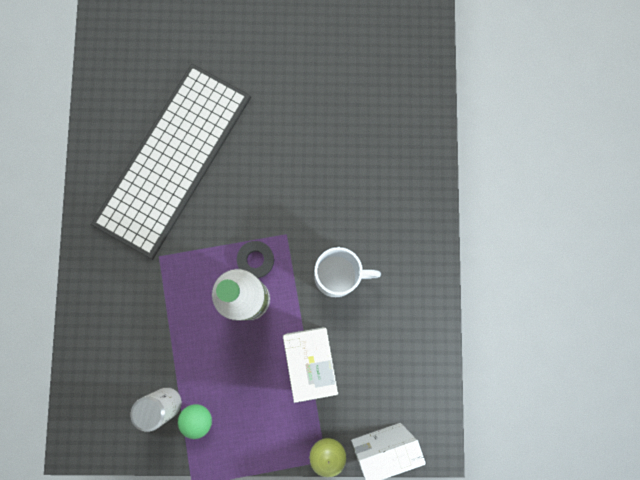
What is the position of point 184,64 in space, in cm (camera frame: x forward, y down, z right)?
(114.4, -33.8, -26.1)

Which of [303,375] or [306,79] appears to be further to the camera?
[306,79]

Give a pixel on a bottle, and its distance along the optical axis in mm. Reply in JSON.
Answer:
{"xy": [241, 295], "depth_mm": 826}

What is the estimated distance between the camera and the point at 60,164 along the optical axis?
1.88 metres

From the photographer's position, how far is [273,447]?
105.0 centimetres

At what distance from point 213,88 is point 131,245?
1.084 ft

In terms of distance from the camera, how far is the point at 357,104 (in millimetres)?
1141

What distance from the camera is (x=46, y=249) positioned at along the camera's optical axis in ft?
6.04

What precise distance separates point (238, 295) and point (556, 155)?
146.6 centimetres

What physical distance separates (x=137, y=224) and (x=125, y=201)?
0.160 feet

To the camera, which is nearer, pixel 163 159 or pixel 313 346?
pixel 313 346

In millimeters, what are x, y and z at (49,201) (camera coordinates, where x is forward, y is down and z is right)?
(1862, -121, -847)

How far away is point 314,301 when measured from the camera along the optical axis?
108.8 centimetres

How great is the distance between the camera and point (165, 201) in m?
1.09

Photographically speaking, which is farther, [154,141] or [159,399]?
[154,141]

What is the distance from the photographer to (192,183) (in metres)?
1.10

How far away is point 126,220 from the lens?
3.553ft

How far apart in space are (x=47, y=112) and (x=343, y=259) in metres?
1.30
